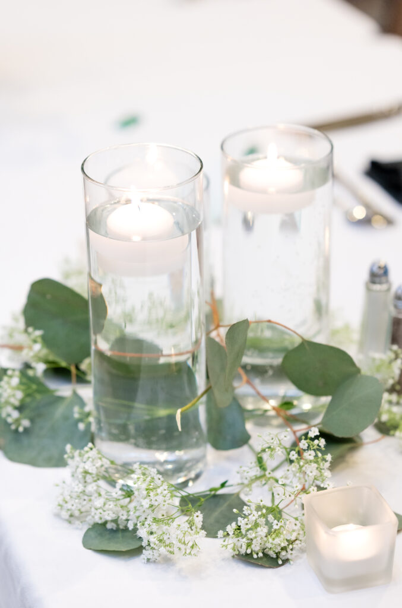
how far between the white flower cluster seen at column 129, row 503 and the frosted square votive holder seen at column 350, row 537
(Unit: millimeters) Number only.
179

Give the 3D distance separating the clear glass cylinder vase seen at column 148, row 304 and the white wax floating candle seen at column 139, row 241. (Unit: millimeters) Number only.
51

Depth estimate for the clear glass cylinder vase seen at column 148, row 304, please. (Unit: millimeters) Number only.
854

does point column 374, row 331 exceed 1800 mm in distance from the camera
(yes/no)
no

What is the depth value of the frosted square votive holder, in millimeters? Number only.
783

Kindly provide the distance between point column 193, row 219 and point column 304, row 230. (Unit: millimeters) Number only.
124

